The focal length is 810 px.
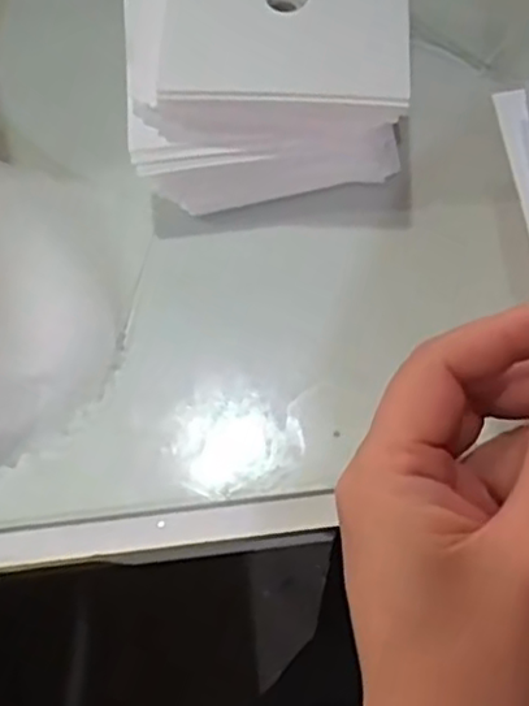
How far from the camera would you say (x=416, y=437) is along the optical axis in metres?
0.219

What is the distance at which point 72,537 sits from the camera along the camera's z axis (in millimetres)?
321

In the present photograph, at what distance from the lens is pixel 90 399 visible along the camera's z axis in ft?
1.092

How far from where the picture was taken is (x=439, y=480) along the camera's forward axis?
0.219m

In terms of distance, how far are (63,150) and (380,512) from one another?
0.816 feet

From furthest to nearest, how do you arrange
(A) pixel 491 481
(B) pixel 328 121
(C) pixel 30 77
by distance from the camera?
(C) pixel 30 77, (B) pixel 328 121, (A) pixel 491 481

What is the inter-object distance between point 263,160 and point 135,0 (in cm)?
9.6

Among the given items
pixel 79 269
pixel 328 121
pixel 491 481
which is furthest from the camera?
pixel 79 269

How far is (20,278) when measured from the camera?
33.0cm

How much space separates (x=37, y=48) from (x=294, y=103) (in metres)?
0.175

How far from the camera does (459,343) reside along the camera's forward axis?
223 millimetres

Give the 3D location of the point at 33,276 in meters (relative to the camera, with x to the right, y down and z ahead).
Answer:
(-0.096, -0.032, 0.333)

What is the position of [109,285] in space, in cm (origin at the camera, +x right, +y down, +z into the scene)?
(-6.7, -2.9, 34.6)

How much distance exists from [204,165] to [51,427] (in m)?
0.123

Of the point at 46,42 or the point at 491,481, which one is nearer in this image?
the point at 491,481

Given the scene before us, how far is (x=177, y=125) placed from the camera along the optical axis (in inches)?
12.65

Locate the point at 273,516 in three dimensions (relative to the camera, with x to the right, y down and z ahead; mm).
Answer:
(4, 64, 319)

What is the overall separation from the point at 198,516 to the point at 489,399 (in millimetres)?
131

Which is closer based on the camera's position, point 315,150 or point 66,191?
point 315,150

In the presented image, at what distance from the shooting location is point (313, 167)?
333 millimetres

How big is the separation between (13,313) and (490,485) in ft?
0.644

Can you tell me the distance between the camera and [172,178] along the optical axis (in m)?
0.331

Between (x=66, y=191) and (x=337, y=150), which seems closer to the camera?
(x=337, y=150)
